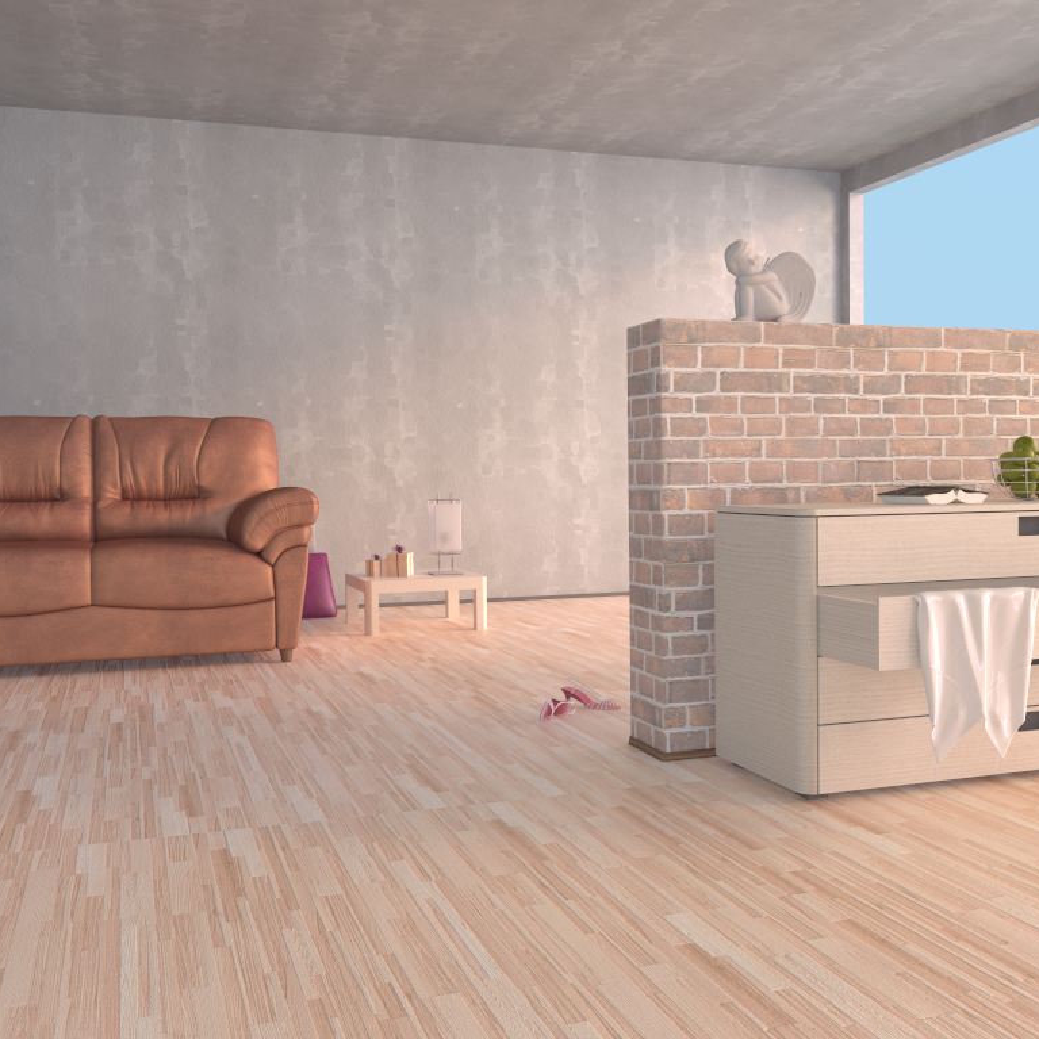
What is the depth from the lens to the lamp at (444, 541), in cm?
553.2
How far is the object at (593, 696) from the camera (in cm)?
355.8
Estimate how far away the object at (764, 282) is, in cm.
303.3
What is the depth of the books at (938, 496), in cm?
277.0
